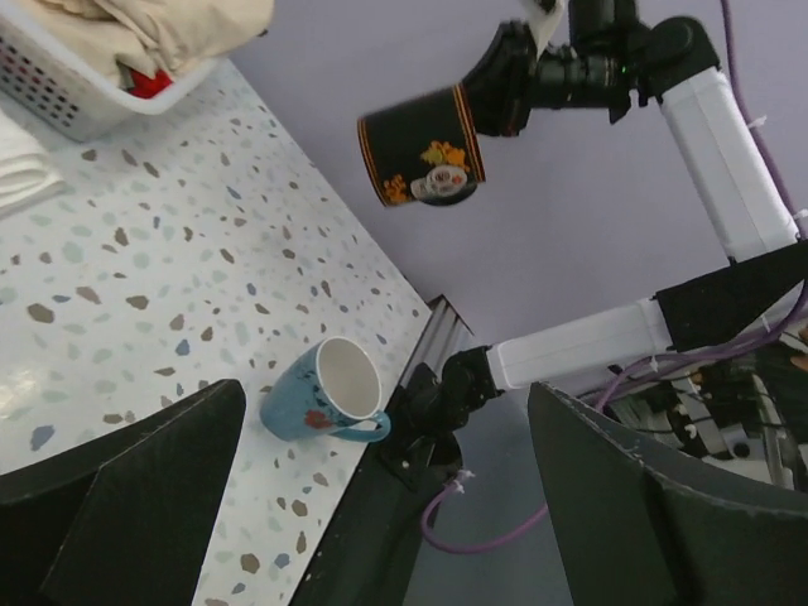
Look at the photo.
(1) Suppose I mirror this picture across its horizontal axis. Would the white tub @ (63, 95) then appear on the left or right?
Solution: left
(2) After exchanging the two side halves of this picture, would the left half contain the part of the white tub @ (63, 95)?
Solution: no
